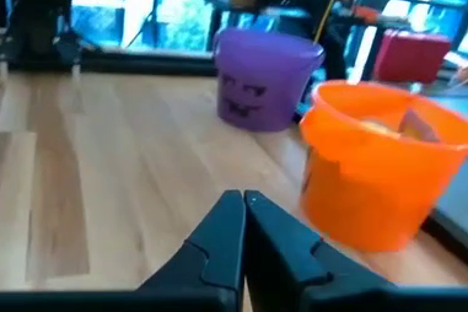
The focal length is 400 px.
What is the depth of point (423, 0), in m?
4.490
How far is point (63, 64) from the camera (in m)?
0.647
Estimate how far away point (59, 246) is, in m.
0.302
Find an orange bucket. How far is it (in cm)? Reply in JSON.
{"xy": [380, 175], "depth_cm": 31.2}
